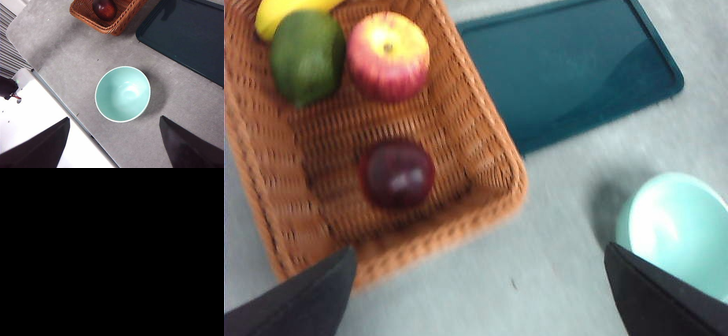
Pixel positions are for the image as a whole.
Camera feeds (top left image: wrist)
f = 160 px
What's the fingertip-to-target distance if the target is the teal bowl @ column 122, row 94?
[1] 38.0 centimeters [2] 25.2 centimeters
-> 2
